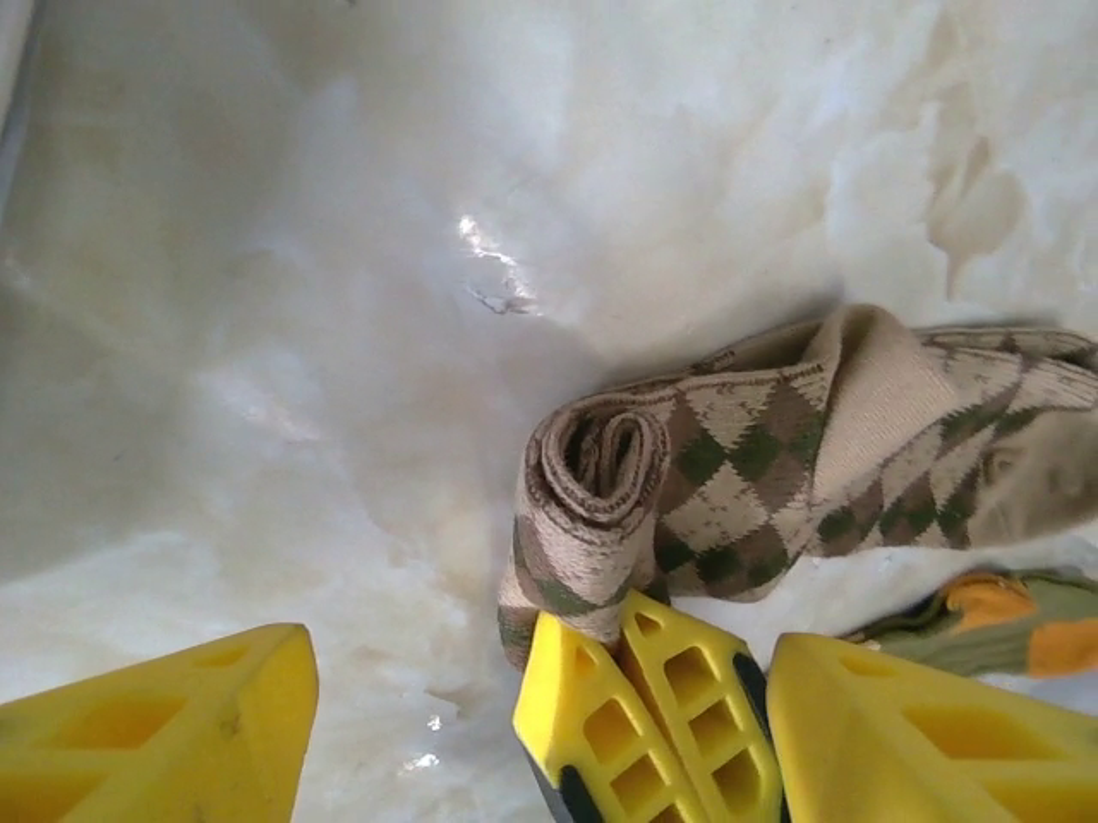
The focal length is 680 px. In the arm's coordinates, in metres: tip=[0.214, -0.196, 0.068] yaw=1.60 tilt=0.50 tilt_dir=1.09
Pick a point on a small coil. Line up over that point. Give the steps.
Small coil: at (592, 472)
Going straight down, the gripper lands at: (419, 423)
Error right in the picture ~ 0.028 m
Error up in the picture ~ -0.006 m
Picture right, in the arm's axes = (cos(yaw), sin(yaw)) = (cos(1.60), sin(1.60)) = (-0.029, 1.000)
Picture up, in the arm's axes = (-sin(yaw), cos(yaw)) = (-1.000, -0.029)
Move = error right * picture right + error up * picture up = 0.028 * (-0.029, 1.000) + (-0.006) * (-1.000, -0.029) = (0.005, 0.028) m
Goal = tip + move = (0.214, -0.196) + (0.005, 0.028) = (0.219, -0.168) m
Distance to move = sqrt(0.005**2 + 0.028**2) = 0.028 m
Already lined up (within 0.02 m)? 0.028 >= 0.02, so no
